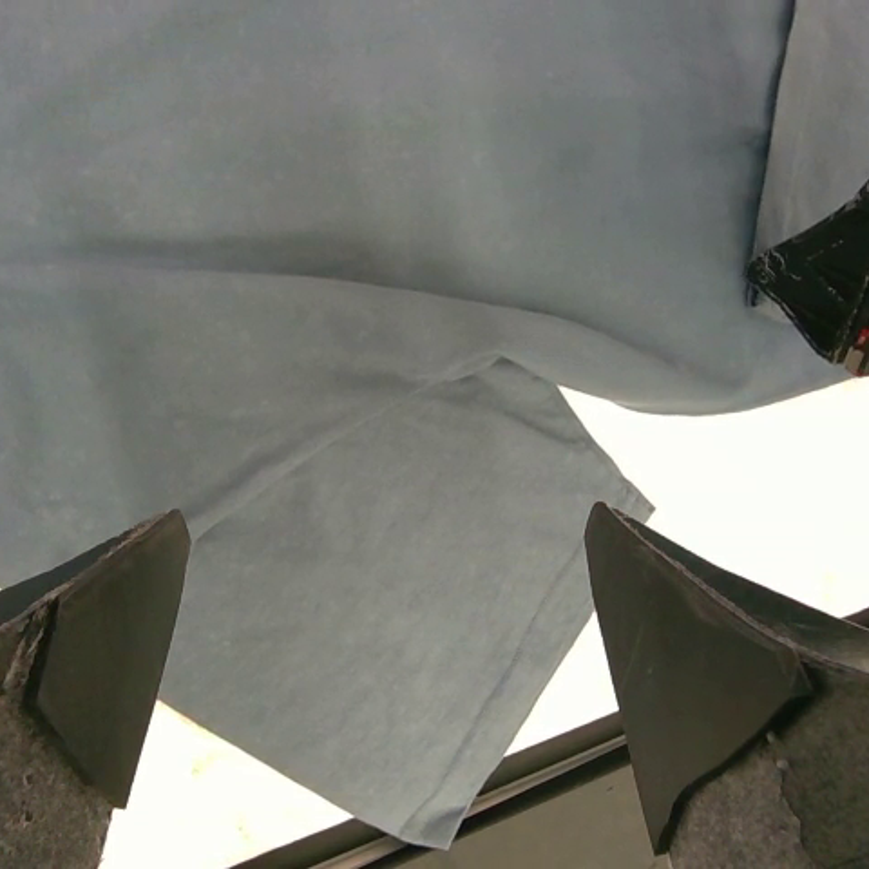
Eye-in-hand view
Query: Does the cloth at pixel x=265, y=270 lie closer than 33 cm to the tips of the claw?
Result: Yes
